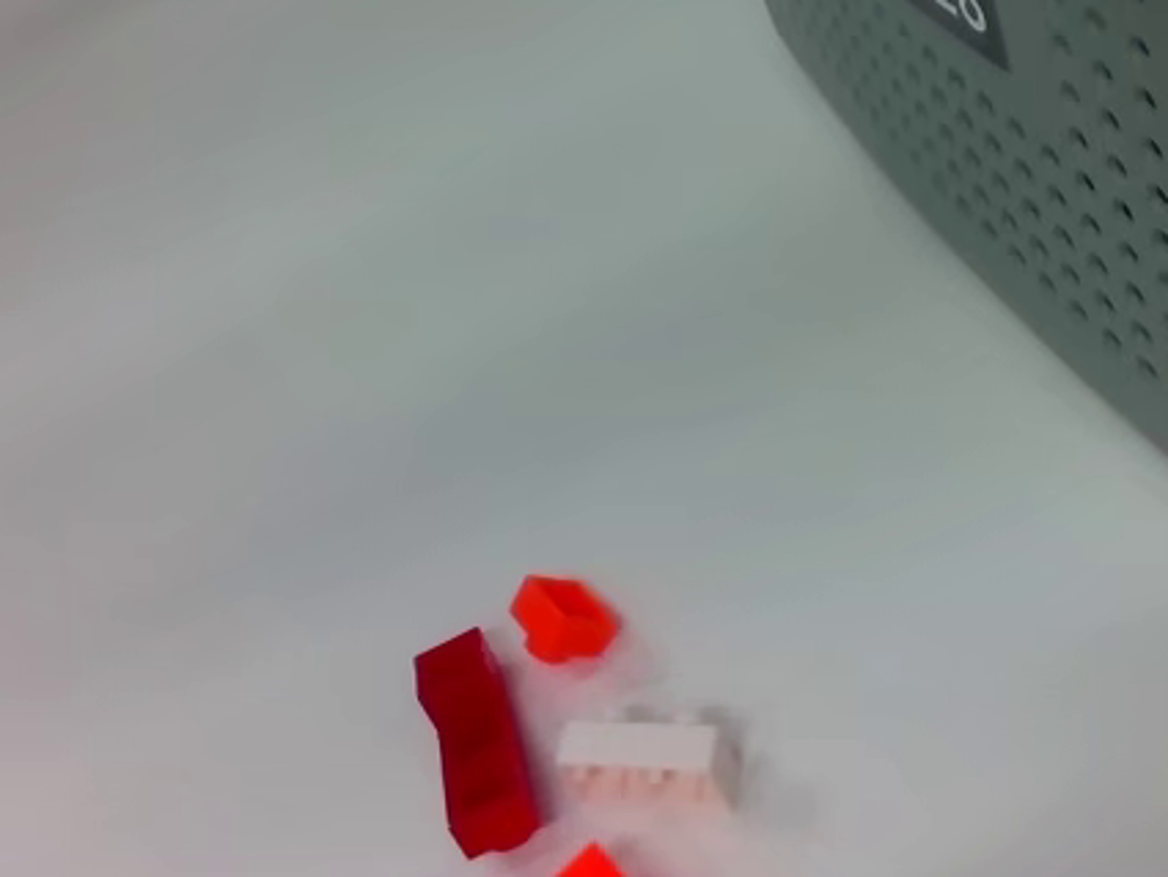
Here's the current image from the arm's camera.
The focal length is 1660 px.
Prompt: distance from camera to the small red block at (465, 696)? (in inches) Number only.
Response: 13.1

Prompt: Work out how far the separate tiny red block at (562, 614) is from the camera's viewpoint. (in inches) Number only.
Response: 13.3

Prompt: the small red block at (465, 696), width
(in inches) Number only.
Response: 0.6

